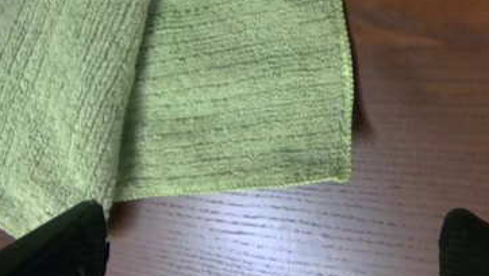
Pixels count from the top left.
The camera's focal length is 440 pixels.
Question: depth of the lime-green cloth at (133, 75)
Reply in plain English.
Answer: That's 21.4 centimetres.

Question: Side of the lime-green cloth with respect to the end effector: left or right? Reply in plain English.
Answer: left

